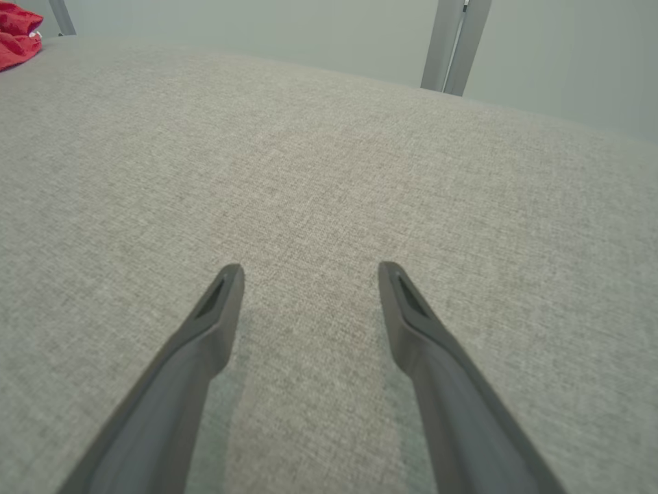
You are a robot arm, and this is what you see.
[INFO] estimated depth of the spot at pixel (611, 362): 112 mm
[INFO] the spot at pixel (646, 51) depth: 450 mm
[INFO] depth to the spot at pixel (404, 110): 238 mm
